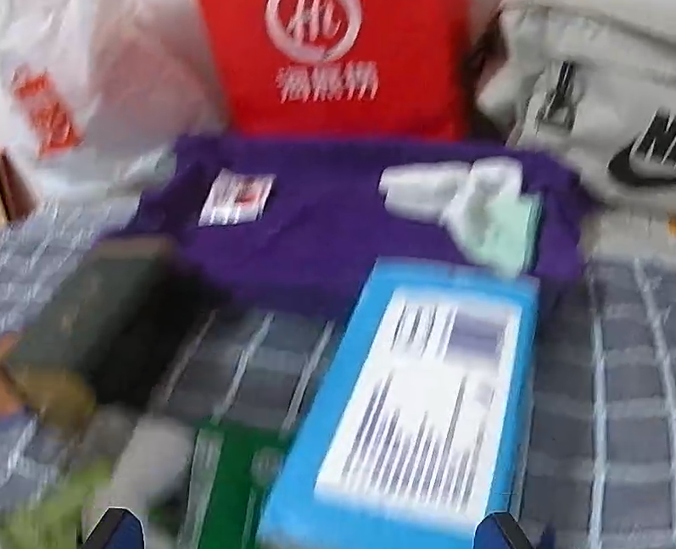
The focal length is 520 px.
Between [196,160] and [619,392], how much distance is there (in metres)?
0.418

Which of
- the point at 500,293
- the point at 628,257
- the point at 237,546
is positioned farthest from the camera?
the point at 628,257

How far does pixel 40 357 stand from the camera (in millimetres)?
257

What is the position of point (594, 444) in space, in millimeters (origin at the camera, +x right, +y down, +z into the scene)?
(134, 81, 236)

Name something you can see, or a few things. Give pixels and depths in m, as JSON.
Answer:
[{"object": "blue box", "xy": [418, 397], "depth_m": 0.207}]

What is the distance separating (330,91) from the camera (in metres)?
0.463

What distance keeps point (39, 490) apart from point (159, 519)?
0.353 ft

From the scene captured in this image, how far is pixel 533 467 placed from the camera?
0.232 meters

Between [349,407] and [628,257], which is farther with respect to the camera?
[628,257]

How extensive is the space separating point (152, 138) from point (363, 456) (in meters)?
0.422

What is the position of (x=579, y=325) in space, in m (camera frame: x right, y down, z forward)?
(0.152, 0.027, 0.304)

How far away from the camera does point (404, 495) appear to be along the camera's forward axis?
6.84 inches

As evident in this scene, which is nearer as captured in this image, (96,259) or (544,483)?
(544,483)

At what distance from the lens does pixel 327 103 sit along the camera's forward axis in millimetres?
472

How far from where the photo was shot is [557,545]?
198 mm

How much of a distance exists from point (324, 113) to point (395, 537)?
401 mm

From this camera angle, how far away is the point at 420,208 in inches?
16.10

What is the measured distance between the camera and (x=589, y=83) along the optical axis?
372 millimetres
